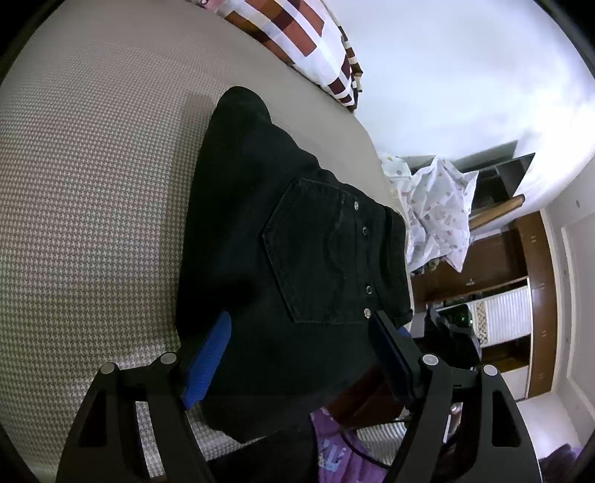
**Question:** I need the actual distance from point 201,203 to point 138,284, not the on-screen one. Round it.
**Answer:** 6 centimetres

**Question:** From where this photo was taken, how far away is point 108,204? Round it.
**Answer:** 9 centimetres

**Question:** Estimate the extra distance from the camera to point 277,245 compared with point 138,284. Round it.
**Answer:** 7 centimetres

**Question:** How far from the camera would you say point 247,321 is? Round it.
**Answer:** 14 centimetres

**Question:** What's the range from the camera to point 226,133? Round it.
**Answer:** 14 centimetres

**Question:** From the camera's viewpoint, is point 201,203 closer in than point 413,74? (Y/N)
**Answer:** Y

